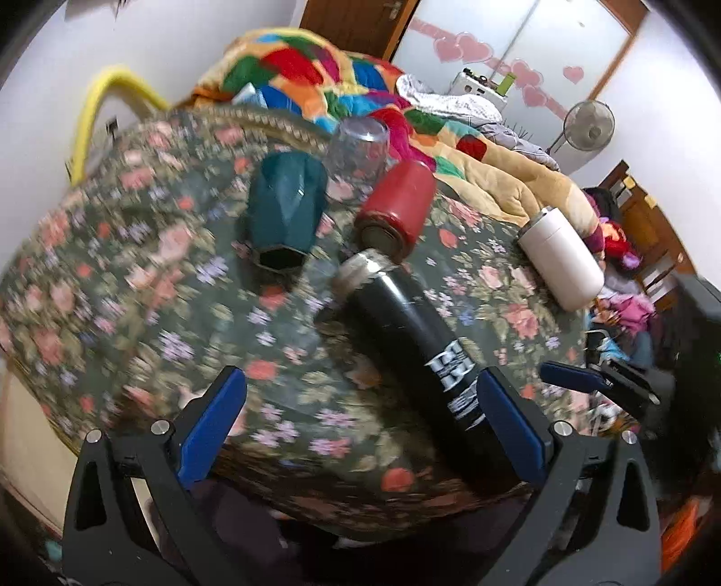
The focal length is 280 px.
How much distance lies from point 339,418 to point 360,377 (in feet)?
0.119

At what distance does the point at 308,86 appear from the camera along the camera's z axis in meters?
0.504

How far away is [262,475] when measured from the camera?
0.197 meters

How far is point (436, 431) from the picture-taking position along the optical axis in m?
0.175

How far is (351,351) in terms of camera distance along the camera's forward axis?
0.214 metres

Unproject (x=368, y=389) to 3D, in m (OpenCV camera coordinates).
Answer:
(0.006, 0.076, 0.202)

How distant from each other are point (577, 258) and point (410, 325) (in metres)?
0.276

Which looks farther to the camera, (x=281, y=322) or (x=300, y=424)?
(x=281, y=322)

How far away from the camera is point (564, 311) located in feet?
1.077

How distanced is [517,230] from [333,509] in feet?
1.490

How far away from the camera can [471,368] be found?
6.64 inches

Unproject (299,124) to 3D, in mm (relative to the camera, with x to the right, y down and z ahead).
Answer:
(-115, -311, 443)

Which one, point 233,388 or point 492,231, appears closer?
point 233,388

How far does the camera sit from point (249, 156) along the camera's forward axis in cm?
30.3

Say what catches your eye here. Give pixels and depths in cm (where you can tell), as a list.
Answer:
- white flask [561,259]: 28.8 cm
- yellow pipe [90,108]
- floral cloth [158,280]
- teal faceted cup [284,212]: 19.1 cm
- colourful quilt [343,77]: 66.5 cm
- clear glass [358,144]

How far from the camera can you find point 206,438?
0.072m

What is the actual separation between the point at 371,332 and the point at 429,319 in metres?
0.040

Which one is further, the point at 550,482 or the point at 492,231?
the point at 492,231
